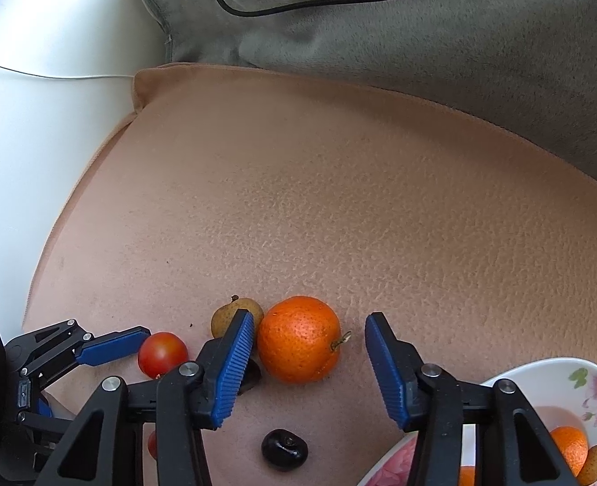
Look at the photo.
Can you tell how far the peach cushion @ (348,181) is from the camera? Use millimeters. 162
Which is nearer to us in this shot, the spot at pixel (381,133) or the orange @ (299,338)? orange @ (299,338)
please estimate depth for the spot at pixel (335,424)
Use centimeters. 11.3
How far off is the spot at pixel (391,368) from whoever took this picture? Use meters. 0.081
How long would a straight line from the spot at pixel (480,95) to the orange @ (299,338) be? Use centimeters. 16.1
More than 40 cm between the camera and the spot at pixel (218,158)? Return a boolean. False
